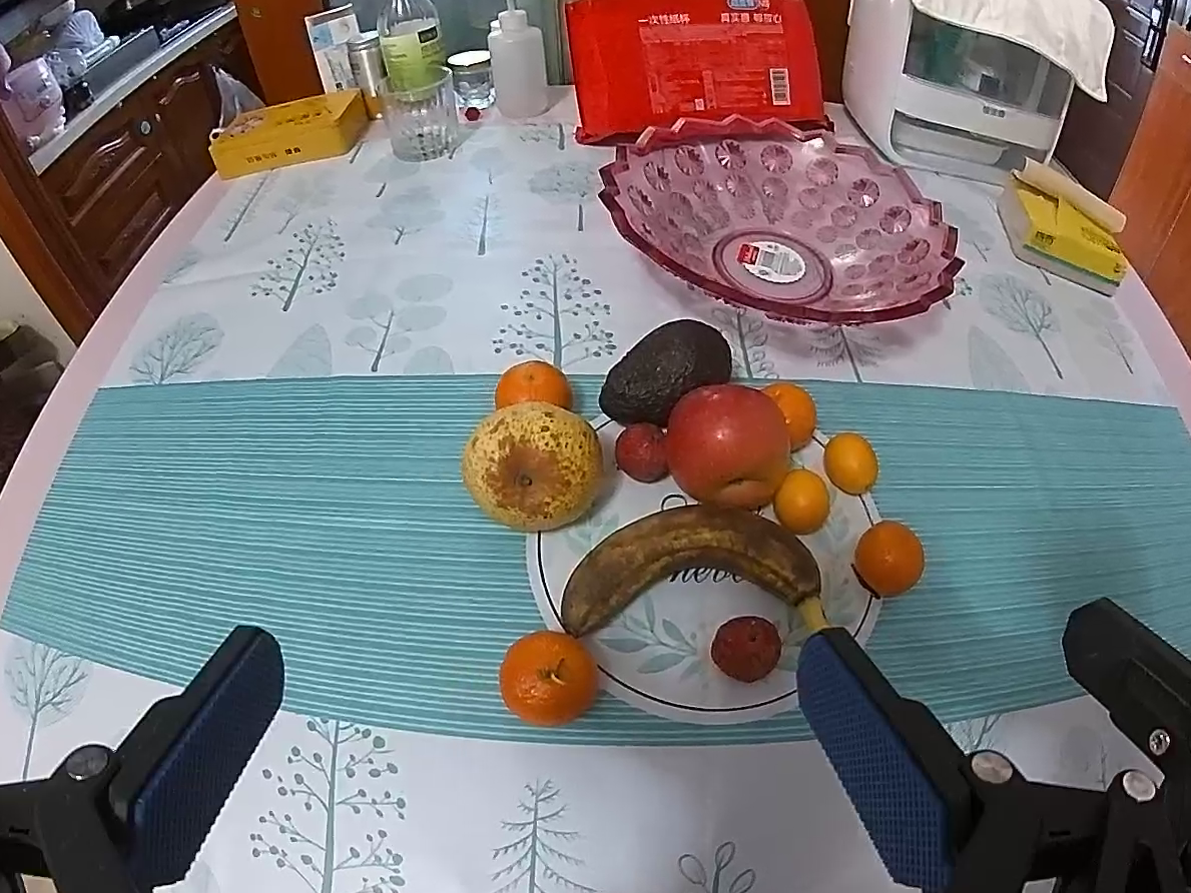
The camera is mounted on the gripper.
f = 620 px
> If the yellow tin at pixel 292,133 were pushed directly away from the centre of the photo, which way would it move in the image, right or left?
left
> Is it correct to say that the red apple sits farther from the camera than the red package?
no
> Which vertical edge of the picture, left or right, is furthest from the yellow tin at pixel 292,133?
right
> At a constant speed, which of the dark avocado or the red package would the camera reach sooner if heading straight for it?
the dark avocado
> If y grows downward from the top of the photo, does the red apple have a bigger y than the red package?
yes
